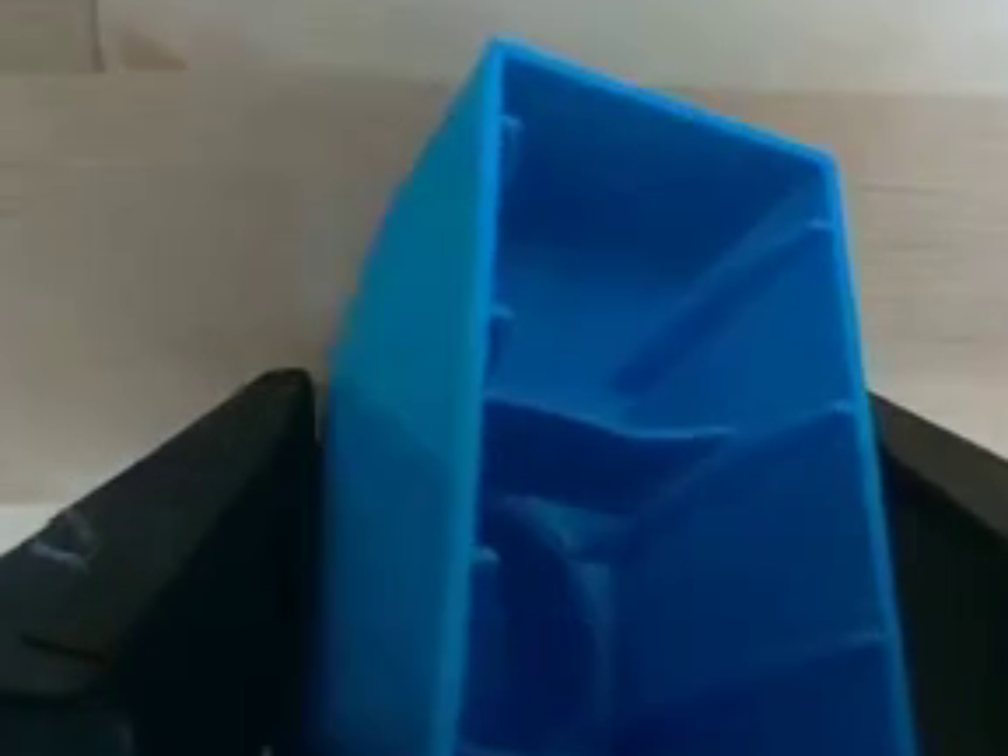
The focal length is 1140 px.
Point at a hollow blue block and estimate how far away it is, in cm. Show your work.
Pixel: (614, 663)
Endpoints: (330, 458), (873, 458)
Span in the image = 873 − 330 = 543 px
Real span ≈ 4.2 cm
Depth = focal length × real span / span in the image = 1140 × 4.2 / 543 = 8.8 cm
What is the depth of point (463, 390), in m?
0.071
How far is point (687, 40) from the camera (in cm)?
10.4
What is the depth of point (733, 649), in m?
0.085
